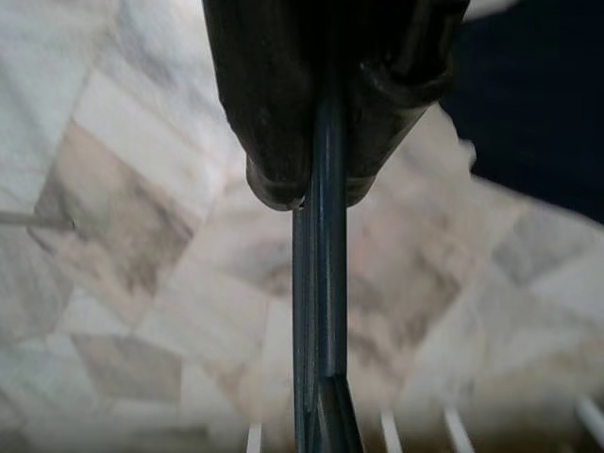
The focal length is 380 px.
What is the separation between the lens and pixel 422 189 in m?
0.810

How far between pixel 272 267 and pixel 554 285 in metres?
0.700

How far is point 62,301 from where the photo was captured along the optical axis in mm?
908

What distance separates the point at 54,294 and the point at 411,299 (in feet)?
2.834

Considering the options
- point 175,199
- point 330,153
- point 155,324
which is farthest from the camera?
point 155,324

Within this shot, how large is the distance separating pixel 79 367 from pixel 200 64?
33.70 inches

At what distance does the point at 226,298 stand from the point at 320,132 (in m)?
0.895

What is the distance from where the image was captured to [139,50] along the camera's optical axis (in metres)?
0.655

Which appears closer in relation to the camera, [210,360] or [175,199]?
[175,199]

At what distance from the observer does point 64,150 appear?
0.741 metres

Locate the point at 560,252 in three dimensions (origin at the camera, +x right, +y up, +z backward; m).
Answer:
(0.605, -0.051, -0.893)

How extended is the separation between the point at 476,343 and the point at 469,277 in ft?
0.739

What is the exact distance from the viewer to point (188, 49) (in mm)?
655

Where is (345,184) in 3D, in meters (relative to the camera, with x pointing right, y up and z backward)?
(0.007, 0.008, -0.063)

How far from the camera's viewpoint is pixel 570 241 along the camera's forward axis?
2.889 feet

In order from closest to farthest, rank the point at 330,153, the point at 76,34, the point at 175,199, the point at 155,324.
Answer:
1. the point at 330,153
2. the point at 76,34
3. the point at 175,199
4. the point at 155,324

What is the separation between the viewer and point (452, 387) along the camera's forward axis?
1111mm

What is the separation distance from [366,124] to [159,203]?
2.616 feet

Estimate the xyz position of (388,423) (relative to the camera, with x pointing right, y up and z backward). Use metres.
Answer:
(0.249, -0.570, -1.119)

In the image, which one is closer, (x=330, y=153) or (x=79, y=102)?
(x=330, y=153)

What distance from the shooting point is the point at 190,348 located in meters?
0.990

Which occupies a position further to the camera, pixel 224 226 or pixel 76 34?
pixel 224 226

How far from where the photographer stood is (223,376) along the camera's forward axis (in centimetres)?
104.5
